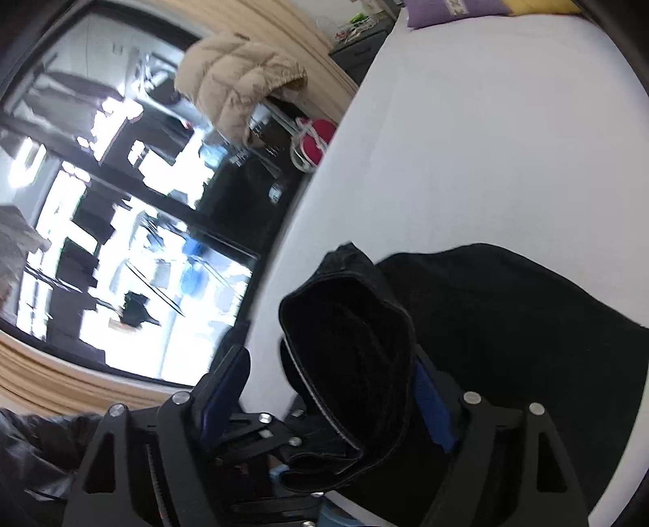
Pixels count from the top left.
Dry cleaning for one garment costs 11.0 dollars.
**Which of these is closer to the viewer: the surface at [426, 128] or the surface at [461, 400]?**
surface at [461, 400]

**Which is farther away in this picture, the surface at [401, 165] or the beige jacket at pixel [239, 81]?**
beige jacket at pixel [239, 81]

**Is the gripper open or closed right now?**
The gripper looks open, with its two jaws spread well apart.

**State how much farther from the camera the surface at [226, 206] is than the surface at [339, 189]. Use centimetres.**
94.2

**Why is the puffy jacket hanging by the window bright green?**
It's beige, not green.

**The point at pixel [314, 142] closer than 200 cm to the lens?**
yep

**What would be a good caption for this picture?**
A robot gripper handles a dark garment on a white-covered bed beside a large window.

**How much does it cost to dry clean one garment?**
11.0 dollars

